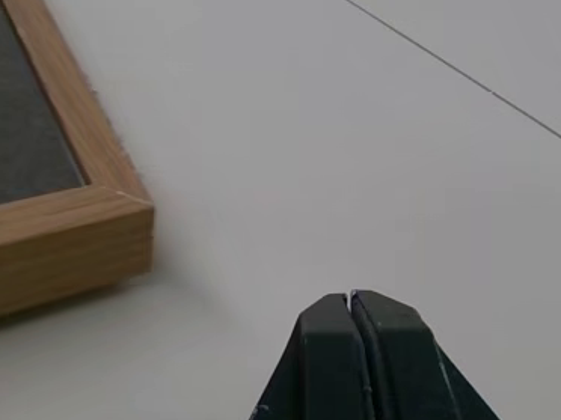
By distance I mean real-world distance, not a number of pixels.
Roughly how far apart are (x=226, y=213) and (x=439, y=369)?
0.103 m

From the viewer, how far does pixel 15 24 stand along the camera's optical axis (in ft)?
0.550

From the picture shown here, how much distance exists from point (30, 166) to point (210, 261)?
0.156ft

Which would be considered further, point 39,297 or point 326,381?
point 39,297

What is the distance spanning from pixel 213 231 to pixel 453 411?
104 millimetres

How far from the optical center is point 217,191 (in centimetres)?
16.8

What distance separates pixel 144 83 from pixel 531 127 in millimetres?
145

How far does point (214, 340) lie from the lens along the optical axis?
136 millimetres

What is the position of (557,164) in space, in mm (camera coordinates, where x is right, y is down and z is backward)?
(101, -17, -216)

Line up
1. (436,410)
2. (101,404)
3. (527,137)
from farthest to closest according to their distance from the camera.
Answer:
1. (527,137)
2. (101,404)
3. (436,410)

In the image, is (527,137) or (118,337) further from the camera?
(527,137)

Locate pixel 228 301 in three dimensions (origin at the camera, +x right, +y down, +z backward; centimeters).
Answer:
(-1.3, 2.3, -14.4)

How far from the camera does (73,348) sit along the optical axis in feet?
0.419

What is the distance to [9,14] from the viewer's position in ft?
0.560

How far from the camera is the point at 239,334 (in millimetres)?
139

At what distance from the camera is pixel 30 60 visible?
0.160 metres

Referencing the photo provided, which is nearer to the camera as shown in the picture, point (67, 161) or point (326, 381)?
point (326, 381)

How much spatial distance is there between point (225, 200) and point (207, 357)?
0.049m

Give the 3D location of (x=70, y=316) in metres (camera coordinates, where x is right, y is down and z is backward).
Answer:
(-0.047, 0.024, -0.133)

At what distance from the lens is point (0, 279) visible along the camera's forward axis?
0.123 metres

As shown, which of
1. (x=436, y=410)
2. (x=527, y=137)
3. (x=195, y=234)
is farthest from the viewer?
(x=527, y=137)

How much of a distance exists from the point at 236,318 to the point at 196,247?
23mm

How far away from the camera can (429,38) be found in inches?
10.13
